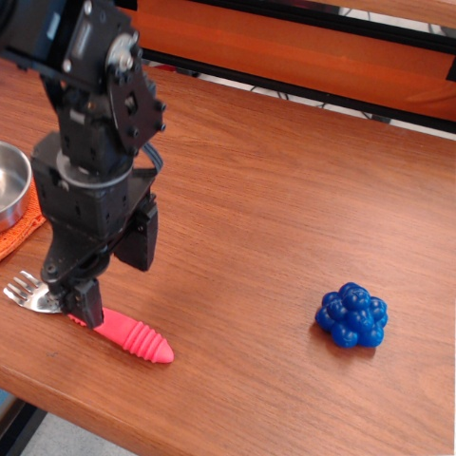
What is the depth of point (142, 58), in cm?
25.4
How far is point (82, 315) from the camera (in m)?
0.332
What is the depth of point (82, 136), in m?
0.276
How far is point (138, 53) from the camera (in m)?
0.250
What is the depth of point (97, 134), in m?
0.269
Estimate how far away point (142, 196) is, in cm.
34.7
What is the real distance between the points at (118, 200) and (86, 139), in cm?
4.9
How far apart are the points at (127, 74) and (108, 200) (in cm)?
7.7
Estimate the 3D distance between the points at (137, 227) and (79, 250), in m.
0.059
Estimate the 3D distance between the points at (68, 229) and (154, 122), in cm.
8.0
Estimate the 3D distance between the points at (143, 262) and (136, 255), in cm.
0.7
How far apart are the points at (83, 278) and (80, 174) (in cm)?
6.3
